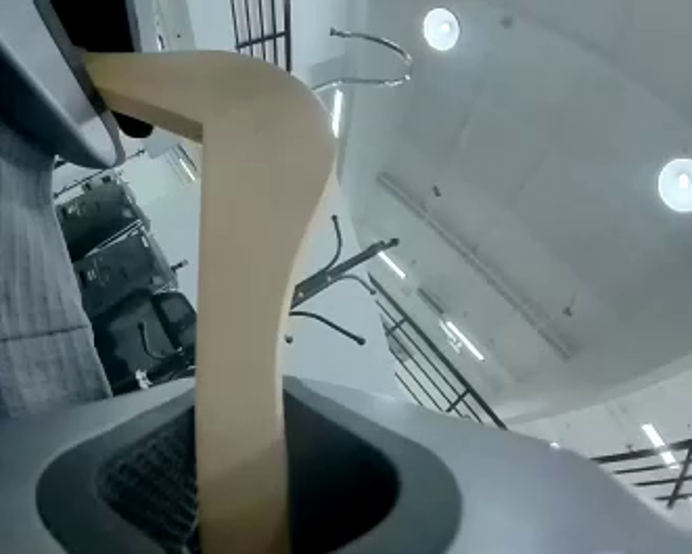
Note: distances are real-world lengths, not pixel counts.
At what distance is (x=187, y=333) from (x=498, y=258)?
18.118 ft

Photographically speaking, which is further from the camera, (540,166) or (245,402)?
(540,166)

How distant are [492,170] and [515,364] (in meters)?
3.80

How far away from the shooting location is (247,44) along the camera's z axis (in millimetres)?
3216

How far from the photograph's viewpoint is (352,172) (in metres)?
6.11

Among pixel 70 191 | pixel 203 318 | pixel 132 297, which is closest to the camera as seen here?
pixel 203 318

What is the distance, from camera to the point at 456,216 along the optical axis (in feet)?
18.83

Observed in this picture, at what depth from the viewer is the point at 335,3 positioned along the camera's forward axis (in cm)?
353.1

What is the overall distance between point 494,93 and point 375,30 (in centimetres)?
200.0

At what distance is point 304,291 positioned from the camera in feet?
2.93

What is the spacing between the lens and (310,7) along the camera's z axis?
337.2cm

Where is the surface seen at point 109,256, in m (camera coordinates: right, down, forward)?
(-2.331, -0.144, 2.585)

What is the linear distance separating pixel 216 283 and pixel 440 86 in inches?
205.31

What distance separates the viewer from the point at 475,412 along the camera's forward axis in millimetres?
4665

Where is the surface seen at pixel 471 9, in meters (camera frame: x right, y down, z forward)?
(1.847, -3.345, 3.267)

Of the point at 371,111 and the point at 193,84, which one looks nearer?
the point at 193,84

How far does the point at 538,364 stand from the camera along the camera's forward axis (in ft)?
19.10

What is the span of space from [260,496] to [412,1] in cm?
522.7

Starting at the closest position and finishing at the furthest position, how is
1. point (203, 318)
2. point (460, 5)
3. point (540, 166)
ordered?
point (203, 318) → point (460, 5) → point (540, 166)

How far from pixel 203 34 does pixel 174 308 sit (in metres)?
3.37

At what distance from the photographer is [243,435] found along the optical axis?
0.09m

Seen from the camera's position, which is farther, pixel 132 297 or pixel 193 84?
pixel 132 297

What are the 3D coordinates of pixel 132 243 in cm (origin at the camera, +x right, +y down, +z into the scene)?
(-216.5, -29.3, 274.2)
